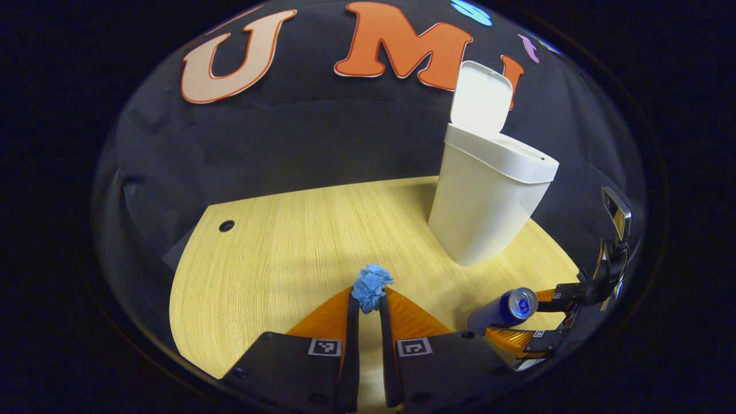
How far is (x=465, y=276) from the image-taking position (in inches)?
12.54

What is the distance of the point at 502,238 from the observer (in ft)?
0.947

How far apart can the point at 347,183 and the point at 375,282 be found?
45.1 cm

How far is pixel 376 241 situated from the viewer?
398 millimetres

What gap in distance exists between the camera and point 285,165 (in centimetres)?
43.3

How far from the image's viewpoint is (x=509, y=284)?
0.282 metres

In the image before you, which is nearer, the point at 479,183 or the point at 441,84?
the point at 479,183

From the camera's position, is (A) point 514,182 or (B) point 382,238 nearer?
(A) point 514,182

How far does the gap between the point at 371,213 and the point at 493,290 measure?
36.1cm

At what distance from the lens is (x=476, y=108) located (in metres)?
0.293

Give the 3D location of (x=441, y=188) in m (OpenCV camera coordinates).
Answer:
(0.158, -0.055, 0.369)

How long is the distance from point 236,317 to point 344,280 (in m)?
0.232

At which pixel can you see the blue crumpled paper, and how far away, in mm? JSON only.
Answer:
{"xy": [371, 286], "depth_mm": 125}

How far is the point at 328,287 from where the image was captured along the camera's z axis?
29.7 cm

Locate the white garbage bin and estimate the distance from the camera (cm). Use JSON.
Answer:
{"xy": [483, 207], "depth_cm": 25.9}

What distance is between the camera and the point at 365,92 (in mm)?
345

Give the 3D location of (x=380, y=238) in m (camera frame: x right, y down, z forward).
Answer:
(0.029, 0.068, 0.405)

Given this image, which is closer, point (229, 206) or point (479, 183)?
point (479, 183)

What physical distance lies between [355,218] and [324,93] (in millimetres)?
348
